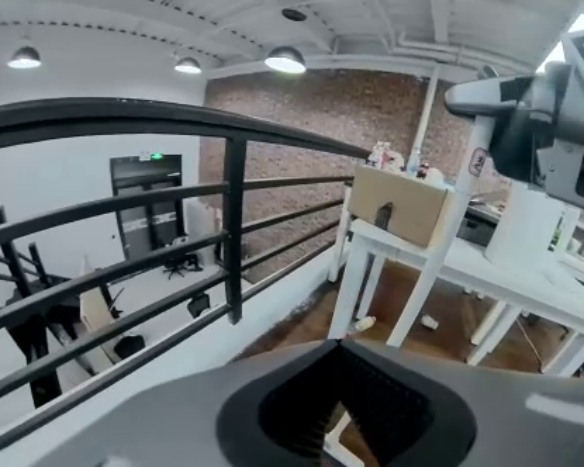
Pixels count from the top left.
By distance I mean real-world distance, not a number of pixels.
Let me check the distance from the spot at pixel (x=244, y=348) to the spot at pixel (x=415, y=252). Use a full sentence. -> The straight-line distance between the spot at pixel (x=244, y=348) and the spot at pixel (x=415, y=252) is 0.91 m.
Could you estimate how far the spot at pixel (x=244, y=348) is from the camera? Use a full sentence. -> The image puts the spot at pixel (x=244, y=348) at a depth of 0.97 m.
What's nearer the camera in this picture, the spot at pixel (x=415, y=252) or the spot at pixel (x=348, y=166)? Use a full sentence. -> Between the spot at pixel (x=415, y=252) and the spot at pixel (x=348, y=166), the one closer to the camera is the spot at pixel (x=415, y=252).
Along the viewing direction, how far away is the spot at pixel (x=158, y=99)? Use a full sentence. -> The spot at pixel (x=158, y=99) has a depth from the camera of 4.47 m.
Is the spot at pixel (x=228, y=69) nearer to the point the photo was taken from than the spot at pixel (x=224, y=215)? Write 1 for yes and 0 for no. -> 0
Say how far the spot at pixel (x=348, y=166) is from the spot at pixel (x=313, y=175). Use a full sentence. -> The distance from the spot at pixel (x=348, y=166) to the spot at pixel (x=313, y=175) is 0.73 m.
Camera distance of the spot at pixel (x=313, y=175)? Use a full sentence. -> The spot at pixel (x=313, y=175) is at a depth of 3.94 m.
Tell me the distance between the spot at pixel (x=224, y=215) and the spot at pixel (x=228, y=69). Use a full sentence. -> The estimated distance from the spot at pixel (x=228, y=69) to the spot at pixel (x=224, y=215) is 5.56 m.
